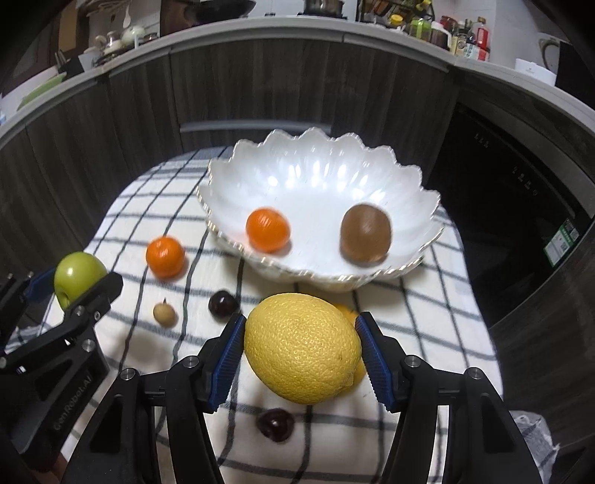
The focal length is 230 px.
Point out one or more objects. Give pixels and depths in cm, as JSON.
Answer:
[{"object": "bowl", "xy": [315, 174], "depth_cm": 34.7}, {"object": "lemon", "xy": [304, 348], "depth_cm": 8.6}, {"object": "checked cloth", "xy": [335, 438], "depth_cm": 14.0}]

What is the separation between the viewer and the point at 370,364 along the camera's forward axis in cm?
8.3

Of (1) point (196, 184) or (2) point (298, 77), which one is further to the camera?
(2) point (298, 77)

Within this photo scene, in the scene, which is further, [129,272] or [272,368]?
[129,272]

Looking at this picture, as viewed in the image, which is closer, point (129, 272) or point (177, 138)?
point (129, 272)

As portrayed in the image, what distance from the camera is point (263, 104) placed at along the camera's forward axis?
657mm

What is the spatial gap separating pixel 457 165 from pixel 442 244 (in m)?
0.477

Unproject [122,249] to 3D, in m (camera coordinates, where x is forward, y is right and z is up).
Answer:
(0.247, -0.246, 0.010)

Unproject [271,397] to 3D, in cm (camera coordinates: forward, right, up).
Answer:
(16.3, -2.4, -11.6)

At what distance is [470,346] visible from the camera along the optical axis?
0.191 m

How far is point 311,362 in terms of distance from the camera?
83mm

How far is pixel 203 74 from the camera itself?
1.818ft

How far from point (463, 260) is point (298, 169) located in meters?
0.290

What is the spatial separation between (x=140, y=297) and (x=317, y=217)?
0.240m

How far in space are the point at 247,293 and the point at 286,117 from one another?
2.292 ft

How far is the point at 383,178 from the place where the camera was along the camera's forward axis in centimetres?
31.7

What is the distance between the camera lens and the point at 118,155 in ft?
2.506

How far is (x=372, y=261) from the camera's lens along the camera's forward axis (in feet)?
0.751
